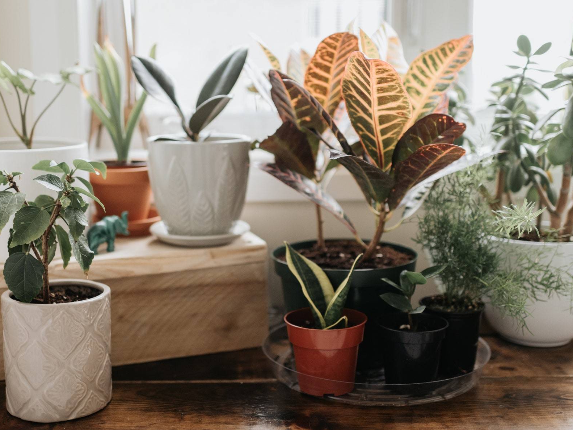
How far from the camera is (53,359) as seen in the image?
740 millimetres

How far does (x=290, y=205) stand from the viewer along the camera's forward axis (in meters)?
1.22

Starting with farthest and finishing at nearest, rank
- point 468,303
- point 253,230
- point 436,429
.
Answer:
point 253,230 → point 468,303 → point 436,429

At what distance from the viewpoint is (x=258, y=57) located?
132 centimetres

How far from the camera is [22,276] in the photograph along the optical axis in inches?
28.2

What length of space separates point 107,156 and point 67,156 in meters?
0.38

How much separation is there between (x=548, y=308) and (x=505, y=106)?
341 mm

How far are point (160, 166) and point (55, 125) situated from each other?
0.93ft

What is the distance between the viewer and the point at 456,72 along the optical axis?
2.90 feet

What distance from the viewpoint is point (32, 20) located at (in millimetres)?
1072

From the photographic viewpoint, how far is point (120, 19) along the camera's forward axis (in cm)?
126

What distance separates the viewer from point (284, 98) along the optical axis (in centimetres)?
87

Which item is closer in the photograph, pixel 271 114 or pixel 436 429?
pixel 436 429

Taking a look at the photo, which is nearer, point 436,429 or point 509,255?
point 436,429

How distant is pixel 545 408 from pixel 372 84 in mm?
473

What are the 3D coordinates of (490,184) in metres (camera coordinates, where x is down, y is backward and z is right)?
(-0.06, -1.19, 0.39)

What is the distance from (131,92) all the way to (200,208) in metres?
0.43

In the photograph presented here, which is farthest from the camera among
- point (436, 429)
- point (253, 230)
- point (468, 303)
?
point (253, 230)

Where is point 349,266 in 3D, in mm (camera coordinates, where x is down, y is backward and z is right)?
(78, -950, 97)

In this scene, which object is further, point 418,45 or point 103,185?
point 418,45

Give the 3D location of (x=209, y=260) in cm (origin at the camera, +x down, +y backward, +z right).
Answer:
(7, -97, -12)

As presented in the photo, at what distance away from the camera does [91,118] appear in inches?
49.2

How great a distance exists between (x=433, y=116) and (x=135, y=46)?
70 cm
